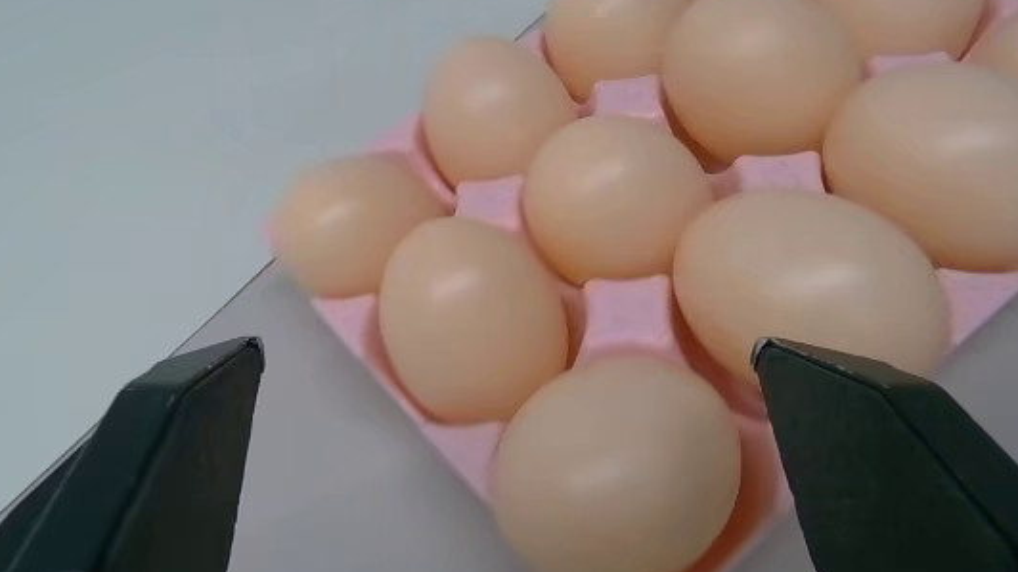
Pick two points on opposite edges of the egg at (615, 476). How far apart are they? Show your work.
Actual span ~ 4.6 cm
Edges: (498, 518), (736, 433)
Span in pixels = sqrt((736 - 498)**2 + (518 - 433)**2) = 253 px
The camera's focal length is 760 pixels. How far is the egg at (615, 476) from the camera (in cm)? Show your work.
Distance = focal length * actual span / span in pixels = 760 * 4.6 / 253 = 13.8 cm
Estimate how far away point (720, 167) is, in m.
0.186
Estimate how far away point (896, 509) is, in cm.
7.4
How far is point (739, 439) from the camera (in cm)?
14.8
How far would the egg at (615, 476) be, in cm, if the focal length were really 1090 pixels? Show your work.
Distance = focal length * actual span / span in pixels = 1090 * 4.6 / 253 = 19.8 cm
